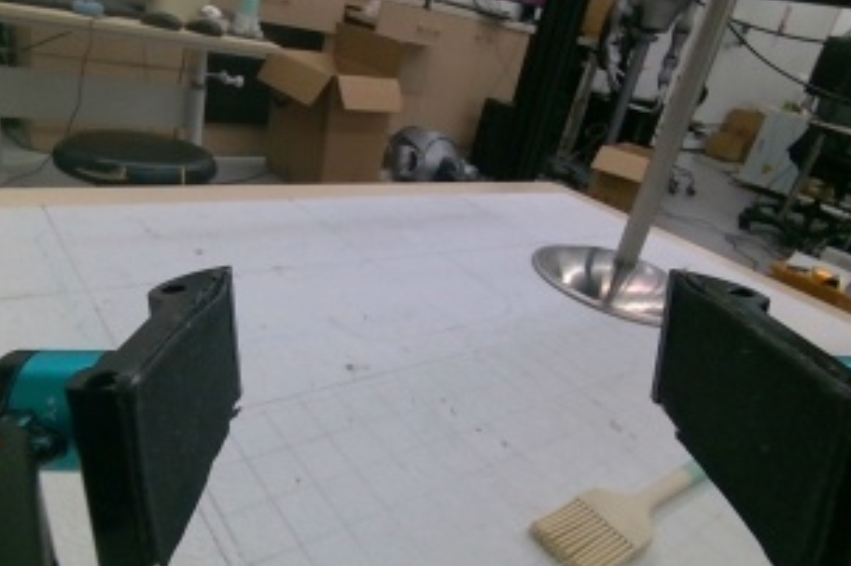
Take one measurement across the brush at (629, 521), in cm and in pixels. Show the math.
True size ≈ 3.0 cm
Edges: (606, 488), (648, 548)
Size in pixels = √((648 - 606)² + (548 - 488)²) = 73 px
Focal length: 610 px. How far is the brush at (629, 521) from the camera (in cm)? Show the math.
Distance = focal length × true size / size in pixels = 610 × 3.0 / 73 = 25.1 cm
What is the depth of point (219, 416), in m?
0.09
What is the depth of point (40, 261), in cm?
36.1
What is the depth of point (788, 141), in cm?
376.4
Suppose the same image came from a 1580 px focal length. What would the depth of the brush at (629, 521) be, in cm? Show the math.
Distance = focal length × true size / size in pixels = 1580 × 3.0 / 73 = 64.9 cm
